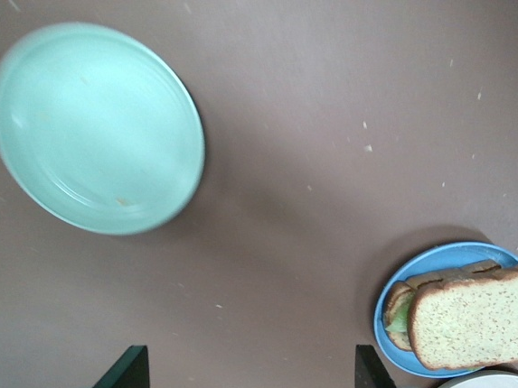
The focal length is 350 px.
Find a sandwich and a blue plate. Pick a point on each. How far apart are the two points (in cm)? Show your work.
Sandwich: pixel (467, 316), depth ~ 37.8 cm
Blue plate: pixel (96, 126), depth ~ 35.4 cm
Difference across the image ~ 44.0 cm
Depth difference = 37.8 - 35.4 = 2.4 cm
Straight-line distance = sqrt(difference across the image**2 + depth difference**2) = sqrt(44.0**2 + 2.4**2) = 44.1 cm
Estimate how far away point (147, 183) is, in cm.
37.7
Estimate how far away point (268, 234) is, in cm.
40.8
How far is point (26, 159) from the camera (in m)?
0.35
